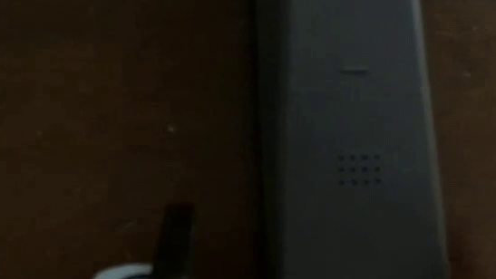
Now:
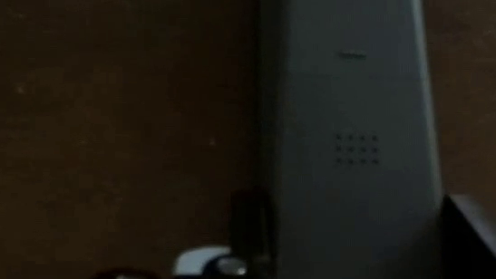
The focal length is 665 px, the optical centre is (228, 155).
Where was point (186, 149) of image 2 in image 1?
[144, 136]
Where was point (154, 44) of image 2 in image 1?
[108, 28]
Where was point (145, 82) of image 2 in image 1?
[100, 69]
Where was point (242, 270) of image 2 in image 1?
on the gripper
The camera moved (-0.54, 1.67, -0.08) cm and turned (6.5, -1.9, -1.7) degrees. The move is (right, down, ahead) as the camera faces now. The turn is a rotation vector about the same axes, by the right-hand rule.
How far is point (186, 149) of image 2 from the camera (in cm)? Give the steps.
Match in image 1: (144, 136)
Lens distortion: small
With the camera's turn undone = (144, 136) rotated by (-6.5, 1.9, 1.7) degrees = (166, 209)
Parallax in y = 209 - 149 = 60 px
Pixels from centre = 209 - 155 = 54 px
Depth = (focal length * move down - pixels from centre * move ahead) / parallax = (665 * 1.67 - 54 * (-0.08)) / 60 = (1110.55 - (-4.32)) / 60 = 1114.87 / 60 = 18.6 cm
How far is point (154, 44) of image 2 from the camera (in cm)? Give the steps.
Match in image 1: (108, 28)
Lens distortion: small
With the camera's turn undone = (108, 28) rotated by (-6.5, 1.9, 1.7) degrees = (135, 102)
Parallax in y = 102 - 44 = 58 px
Pixels from centre = 102 - 155 = -53 px
Depth = (focal length * move down - pixels from centre * move ahead) / parallax = (665 * 1.67 - (-53) * (-0.08)) / 58 = (1110.55 - 4.24) / 58 = 1106.31 / 58 = 19.1 cm
